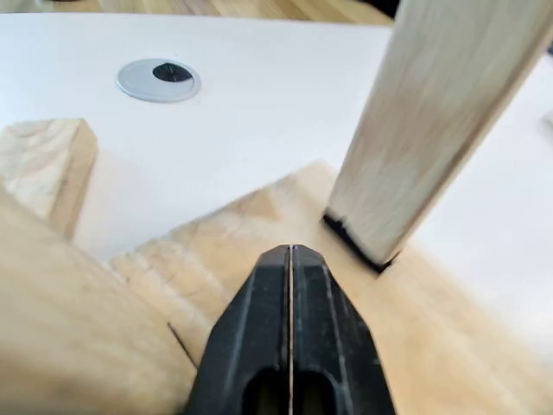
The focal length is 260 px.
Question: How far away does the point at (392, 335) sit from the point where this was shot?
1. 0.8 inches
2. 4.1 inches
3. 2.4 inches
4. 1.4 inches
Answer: 2. 4.1 inches

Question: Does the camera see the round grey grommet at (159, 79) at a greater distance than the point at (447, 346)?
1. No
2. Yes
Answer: 2. Yes

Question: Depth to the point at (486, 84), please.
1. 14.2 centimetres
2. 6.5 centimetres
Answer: 2. 6.5 centimetres

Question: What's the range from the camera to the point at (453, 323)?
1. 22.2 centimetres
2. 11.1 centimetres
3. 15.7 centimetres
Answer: 2. 11.1 centimetres

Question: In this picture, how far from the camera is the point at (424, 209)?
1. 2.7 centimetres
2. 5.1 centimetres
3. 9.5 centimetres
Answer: 3. 9.5 centimetres

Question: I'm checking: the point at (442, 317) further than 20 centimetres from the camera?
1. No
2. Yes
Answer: 1. No

